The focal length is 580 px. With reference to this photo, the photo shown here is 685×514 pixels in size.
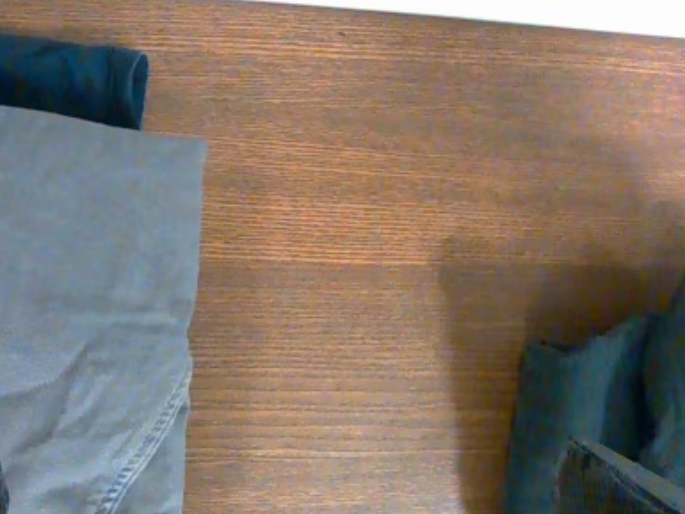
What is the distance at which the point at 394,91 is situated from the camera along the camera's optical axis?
1.117 feet

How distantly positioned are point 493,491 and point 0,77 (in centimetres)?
33.7

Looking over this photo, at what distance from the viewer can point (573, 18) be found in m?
0.369

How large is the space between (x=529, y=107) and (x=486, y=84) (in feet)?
0.099

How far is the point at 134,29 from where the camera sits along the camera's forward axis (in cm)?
30.4

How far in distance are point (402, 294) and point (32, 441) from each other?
0.201 meters

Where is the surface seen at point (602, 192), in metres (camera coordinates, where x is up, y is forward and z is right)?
(0.039, 0.369, 0.157)

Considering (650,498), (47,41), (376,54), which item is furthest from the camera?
(376,54)

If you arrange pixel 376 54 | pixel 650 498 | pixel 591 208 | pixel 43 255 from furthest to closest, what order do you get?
pixel 591 208, pixel 376 54, pixel 43 255, pixel 650 498

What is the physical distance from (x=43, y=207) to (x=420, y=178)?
205 millimetres

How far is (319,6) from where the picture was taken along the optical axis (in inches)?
13.15

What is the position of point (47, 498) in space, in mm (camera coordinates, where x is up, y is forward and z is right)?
(-85, 191, -103)

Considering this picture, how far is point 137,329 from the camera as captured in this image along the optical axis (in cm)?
21.5

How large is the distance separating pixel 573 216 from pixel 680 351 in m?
0.097

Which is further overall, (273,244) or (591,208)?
(591,208)

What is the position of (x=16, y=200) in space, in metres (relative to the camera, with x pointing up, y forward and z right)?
(0.022, 0.206, -0.122)

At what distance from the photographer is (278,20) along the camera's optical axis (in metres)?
0.327

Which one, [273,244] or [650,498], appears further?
[273,244]

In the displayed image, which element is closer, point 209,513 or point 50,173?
point 50,173

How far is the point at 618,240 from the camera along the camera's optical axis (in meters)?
0.368

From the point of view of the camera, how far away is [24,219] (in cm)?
20.5

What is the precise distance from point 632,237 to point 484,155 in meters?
0.107

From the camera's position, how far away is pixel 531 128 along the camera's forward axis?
0.361 m
